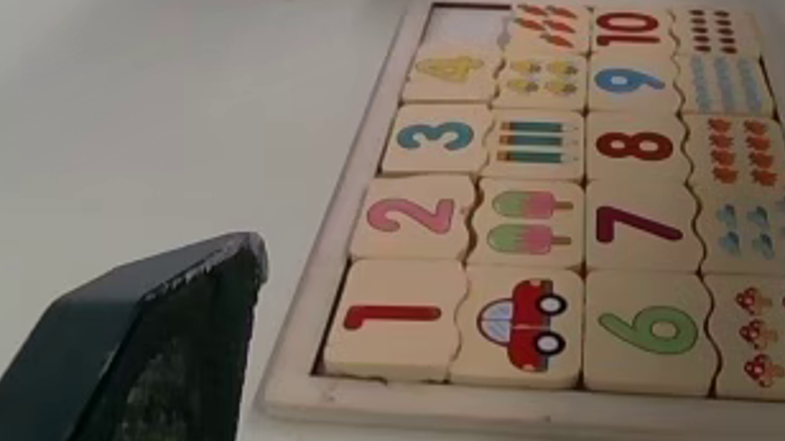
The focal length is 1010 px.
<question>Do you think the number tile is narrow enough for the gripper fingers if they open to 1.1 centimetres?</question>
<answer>No</answer>
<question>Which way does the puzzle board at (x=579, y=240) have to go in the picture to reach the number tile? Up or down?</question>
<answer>down</answer>
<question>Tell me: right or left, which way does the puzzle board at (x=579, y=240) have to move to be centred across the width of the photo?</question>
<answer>left</answer>
